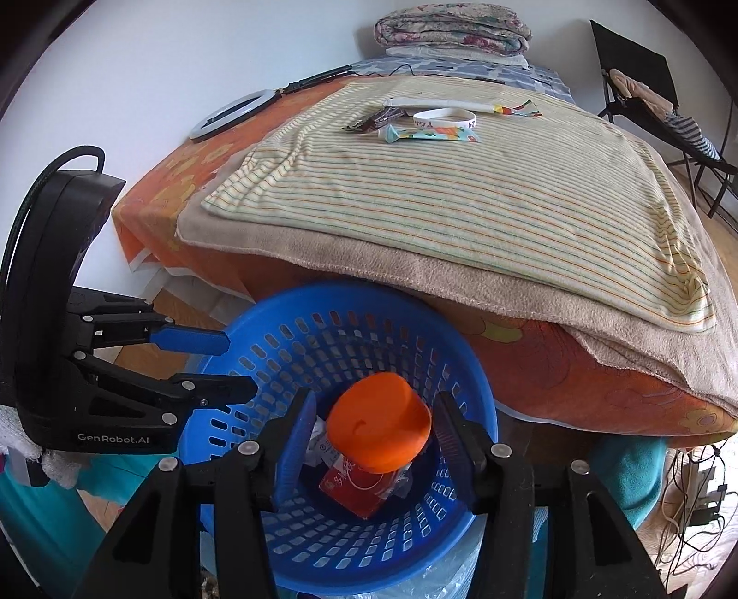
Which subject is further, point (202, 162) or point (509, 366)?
point (202, 162)

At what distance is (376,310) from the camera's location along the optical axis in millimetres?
243

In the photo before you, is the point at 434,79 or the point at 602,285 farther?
the point at 434,79

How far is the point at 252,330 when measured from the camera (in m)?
0.247

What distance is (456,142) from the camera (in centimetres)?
23.7

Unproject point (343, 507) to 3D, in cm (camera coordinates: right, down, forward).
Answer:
(-3.7, 24.9, 31.6)

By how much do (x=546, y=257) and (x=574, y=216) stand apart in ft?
0.218

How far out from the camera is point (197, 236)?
250mm

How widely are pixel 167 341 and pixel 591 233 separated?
0.315 meters

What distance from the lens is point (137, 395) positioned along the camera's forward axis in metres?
0.093

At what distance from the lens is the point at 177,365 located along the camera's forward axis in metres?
0.539

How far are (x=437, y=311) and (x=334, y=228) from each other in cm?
9.6

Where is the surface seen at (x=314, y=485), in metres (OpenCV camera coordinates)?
(-0.079, 0.231, 0.342)

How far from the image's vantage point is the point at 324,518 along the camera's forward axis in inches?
11.24

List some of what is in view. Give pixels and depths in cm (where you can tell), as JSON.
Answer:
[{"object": "blue basket", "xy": [461, 360], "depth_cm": 19.1}, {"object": "striped blanket", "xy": [461, 194], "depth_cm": 19.5}, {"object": "wrapper", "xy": [376, 120], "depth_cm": 27.7}, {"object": "orange cap", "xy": [379, 424]}]

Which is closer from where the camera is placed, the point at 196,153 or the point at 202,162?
the point at 202,162

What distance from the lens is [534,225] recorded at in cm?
17.2

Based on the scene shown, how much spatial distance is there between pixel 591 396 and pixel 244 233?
0.318 metres
